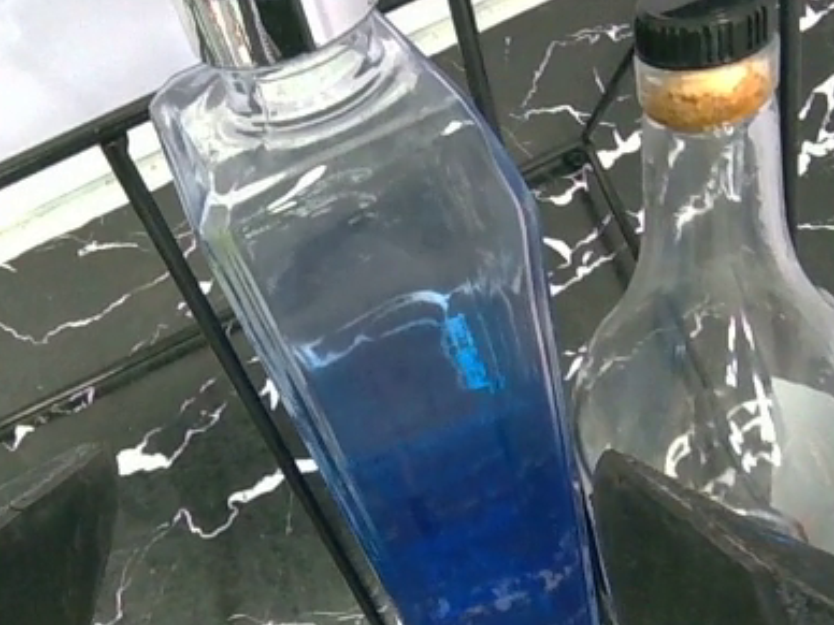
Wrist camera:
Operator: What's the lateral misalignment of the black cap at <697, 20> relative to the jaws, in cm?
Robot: About 7.0 cm right.
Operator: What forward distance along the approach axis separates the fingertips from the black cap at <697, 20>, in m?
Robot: The black cap at <697, 20> is 0.083 m ahead.
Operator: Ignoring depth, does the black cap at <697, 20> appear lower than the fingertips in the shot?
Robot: No.
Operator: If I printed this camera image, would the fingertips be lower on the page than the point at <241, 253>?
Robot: Yes.
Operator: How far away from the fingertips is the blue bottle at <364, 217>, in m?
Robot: roughly 0.044 m
